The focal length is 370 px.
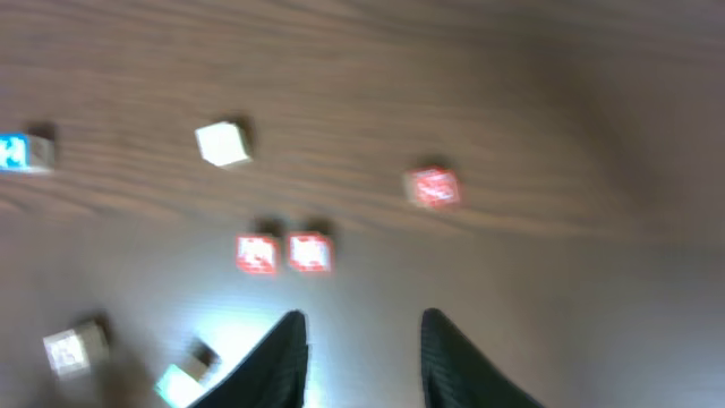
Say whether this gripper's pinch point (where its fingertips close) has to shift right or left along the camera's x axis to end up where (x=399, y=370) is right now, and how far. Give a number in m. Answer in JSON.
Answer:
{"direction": "right", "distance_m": 0.041}

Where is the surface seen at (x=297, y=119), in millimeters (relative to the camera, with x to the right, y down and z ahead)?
(-62, -83, 370)

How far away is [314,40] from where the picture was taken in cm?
37.3

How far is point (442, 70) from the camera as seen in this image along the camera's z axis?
37.6 centimetres

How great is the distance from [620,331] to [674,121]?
227 mm

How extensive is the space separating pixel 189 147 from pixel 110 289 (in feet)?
0.525

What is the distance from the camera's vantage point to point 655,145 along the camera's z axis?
15.01 inches

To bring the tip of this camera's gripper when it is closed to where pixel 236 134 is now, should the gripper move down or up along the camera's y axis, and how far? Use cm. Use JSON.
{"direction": "up", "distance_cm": 9.8}

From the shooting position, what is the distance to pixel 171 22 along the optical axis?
368 mm

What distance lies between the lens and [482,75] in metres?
0.378

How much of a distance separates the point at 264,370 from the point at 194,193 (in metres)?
0.336

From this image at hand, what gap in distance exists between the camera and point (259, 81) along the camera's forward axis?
370mm

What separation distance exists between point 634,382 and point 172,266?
1.586 feet

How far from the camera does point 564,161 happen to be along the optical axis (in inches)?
14.88

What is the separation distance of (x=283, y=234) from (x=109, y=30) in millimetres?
270

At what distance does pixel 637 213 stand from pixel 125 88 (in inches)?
21.21

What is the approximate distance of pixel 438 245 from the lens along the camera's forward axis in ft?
1.219

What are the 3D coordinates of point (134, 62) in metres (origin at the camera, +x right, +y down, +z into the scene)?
(-0.226, -0.140, 0.366)

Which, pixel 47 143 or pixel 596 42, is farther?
pixel 596 42

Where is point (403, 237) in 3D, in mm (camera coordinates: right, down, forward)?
(45, 35, 370)

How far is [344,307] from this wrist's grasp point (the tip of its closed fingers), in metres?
0.281

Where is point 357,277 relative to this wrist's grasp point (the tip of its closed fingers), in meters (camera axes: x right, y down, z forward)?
(-0.001, 0.040, 0.273)

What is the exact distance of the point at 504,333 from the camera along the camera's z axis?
37.1 centimetres
